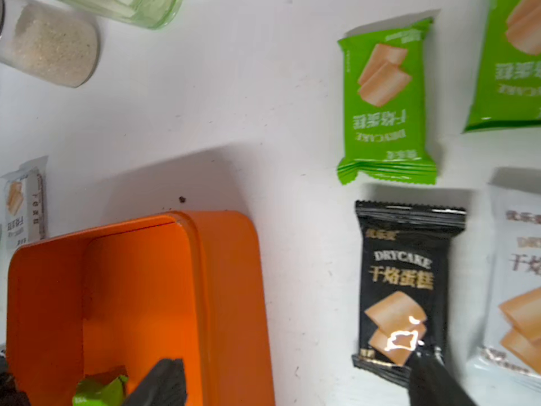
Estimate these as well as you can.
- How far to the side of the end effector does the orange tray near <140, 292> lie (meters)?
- Left 0.117 m
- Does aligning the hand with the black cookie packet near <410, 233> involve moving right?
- Yep
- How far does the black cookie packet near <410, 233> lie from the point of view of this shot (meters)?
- About 0.187 m
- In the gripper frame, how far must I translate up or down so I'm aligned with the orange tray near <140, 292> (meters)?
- Down 0.125 m
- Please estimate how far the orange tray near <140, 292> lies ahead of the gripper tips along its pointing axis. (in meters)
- About 0.153 m
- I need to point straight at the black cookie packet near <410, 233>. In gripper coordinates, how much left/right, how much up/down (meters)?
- Right 0.057 m / down 0.025 m
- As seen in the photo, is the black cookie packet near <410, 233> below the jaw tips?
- Nope
